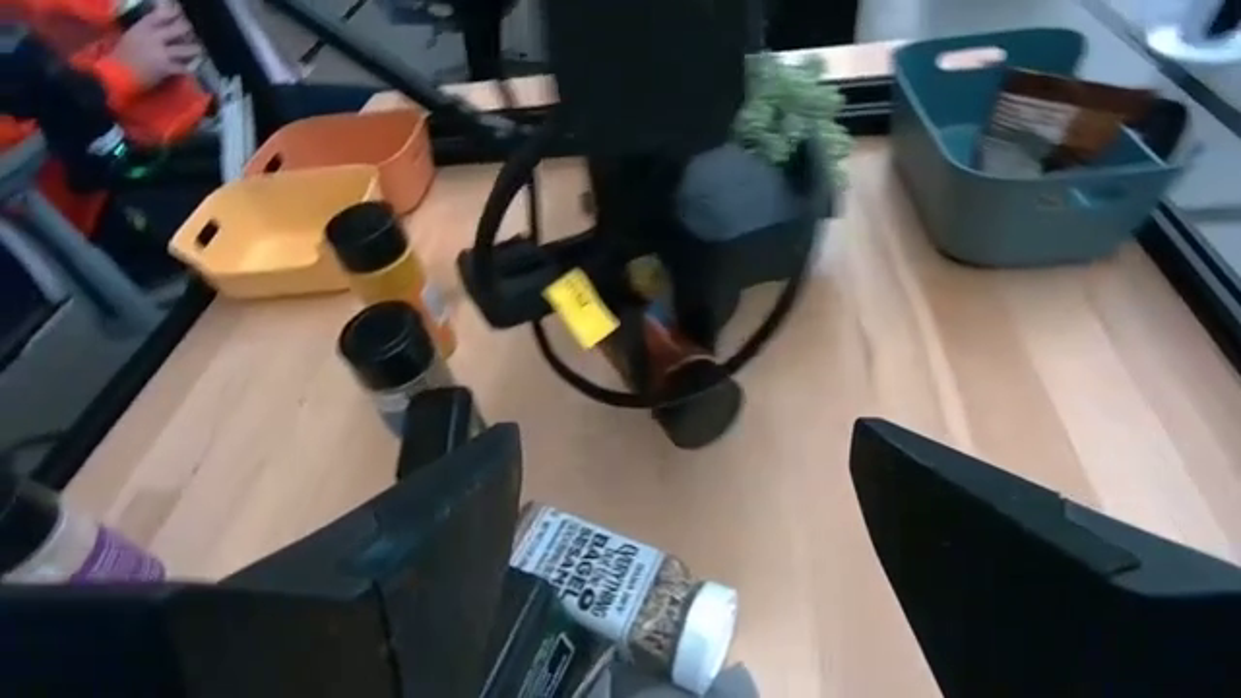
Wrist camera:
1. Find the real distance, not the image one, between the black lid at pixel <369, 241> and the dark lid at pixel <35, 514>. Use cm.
about 19.1 centimetres
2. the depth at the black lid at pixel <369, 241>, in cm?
about 34.6 centimetres
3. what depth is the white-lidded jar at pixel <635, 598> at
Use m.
about 0.264 metres
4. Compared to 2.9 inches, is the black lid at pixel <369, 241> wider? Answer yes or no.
no
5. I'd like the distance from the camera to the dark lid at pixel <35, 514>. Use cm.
about 27.2 centimetres
